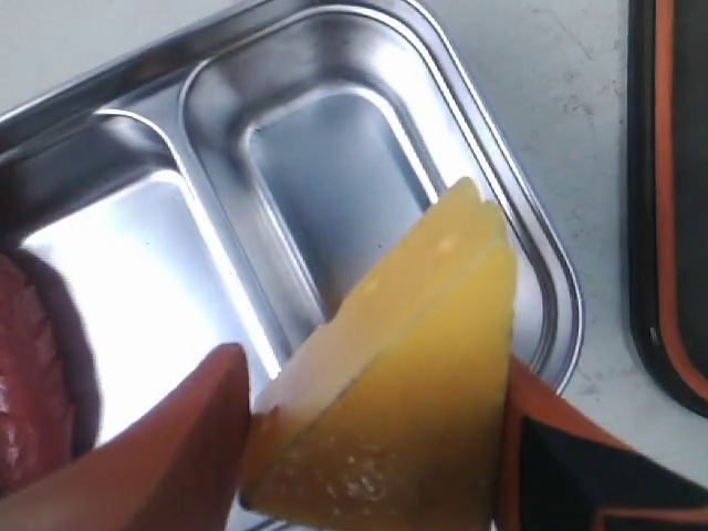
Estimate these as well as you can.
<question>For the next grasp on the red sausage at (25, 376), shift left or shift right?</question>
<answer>Going by the photo, left.</answer>
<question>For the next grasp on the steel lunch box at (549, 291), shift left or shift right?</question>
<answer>Going by the photo, right.</answer>
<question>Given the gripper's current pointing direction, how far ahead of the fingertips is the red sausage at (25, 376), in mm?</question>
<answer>About 64 millimetres, forward only.</answer>
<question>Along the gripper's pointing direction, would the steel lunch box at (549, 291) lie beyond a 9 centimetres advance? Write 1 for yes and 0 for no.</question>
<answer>0</answer>
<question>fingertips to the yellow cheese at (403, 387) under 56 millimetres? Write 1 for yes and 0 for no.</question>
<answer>1</answer>
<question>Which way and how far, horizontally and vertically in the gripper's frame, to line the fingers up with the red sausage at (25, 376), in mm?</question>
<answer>The gripper should go 117 millimetres left and 41 millimetres down.</answer>
